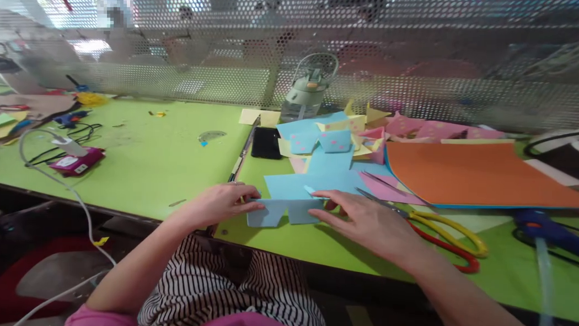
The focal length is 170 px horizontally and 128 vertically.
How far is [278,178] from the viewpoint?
0.401 meters

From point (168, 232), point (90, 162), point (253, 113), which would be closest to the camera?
point (168, 232)

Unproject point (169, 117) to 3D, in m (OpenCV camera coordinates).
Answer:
(-0.394, -0.208, 0.506)

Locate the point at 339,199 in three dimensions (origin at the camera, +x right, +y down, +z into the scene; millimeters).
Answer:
(66, 68, 285)

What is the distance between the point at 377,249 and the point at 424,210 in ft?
0.756

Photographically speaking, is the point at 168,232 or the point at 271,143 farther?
the point at 271,143

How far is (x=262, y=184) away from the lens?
37.5 centimetres

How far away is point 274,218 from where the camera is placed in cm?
29.8

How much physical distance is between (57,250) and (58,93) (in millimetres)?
903

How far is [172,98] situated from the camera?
0.613m

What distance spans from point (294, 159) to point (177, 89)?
0.680 m

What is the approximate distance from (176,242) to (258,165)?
278mm

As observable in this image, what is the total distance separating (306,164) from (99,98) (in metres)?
0.862

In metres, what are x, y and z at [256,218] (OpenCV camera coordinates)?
(-0.054, 0.124, 0.289)

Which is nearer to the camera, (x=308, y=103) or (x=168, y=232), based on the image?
(x=168, y=232)

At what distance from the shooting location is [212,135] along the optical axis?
18.52 inches

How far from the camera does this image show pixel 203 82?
0.760 m

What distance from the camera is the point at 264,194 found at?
35.5cm

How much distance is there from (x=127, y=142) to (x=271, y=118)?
0.436m

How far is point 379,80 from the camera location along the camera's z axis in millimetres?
955

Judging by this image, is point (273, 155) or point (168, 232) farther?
point (273, 155)

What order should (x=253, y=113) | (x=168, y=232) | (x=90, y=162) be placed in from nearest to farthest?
(x=168, y=232), (x=90, y=162), (x=253, y=113)

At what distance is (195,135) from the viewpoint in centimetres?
45.5
